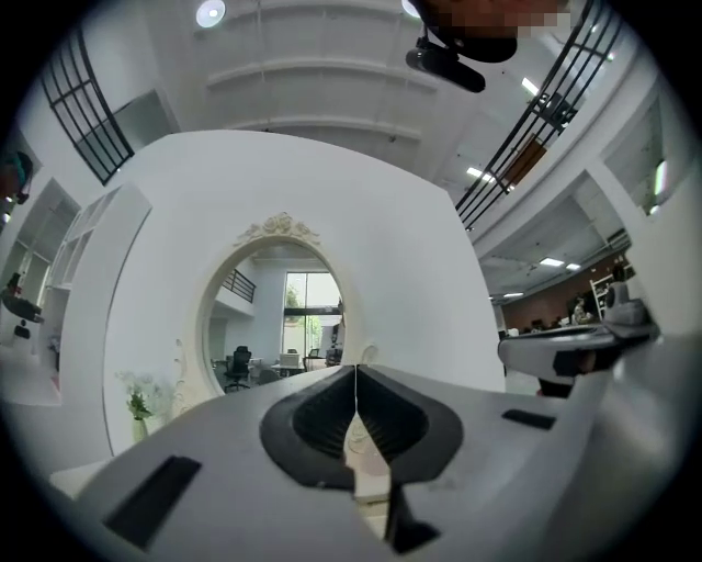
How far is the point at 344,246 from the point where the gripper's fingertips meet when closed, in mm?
528

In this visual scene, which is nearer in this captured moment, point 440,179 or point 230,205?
point 230,205

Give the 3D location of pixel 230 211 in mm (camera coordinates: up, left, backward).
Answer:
(311, 533, -599)

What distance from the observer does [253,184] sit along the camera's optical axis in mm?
675

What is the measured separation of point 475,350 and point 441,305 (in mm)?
234

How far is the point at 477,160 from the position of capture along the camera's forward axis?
303.3 cm

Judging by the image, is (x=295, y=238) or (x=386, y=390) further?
(x=295, y=238)

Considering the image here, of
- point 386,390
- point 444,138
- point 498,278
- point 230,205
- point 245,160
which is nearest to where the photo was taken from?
point 386,390

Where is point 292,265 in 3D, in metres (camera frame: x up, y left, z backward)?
(0.060, 0.215, -0.574)

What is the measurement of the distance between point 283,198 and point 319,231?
0.259 meters

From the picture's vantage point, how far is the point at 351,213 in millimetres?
672

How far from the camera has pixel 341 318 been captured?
46.5cm

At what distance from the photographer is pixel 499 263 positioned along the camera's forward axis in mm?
2630

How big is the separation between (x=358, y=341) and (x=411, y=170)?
5086 mm

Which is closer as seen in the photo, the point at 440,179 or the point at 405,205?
the point at 405,205

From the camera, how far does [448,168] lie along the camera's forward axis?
336.0 cm

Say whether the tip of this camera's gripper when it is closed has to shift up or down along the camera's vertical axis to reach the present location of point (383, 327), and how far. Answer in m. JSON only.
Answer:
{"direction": "down", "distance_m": 0.094}

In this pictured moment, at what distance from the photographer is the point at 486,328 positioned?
567 millimetres

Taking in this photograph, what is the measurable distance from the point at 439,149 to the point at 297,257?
14.163ft

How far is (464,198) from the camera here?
2478 millimetres

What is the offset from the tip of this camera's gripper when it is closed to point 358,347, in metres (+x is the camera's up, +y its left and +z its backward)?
(-0.120, -0.008, -0.308)

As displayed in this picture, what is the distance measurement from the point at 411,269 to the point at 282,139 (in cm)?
121.0

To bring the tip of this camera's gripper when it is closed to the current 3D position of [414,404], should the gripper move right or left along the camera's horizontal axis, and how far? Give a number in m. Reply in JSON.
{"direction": "right", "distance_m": 0.018}

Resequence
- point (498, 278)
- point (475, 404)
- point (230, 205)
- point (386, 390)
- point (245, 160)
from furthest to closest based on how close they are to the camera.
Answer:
point (498, 278), point (245, 160), point (230, 205), point (386, 390), point (475, 404)

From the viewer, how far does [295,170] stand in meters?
0.749

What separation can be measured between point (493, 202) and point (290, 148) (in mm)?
2907

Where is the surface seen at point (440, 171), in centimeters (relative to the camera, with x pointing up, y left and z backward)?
(266.5, -213.6, -327.5)
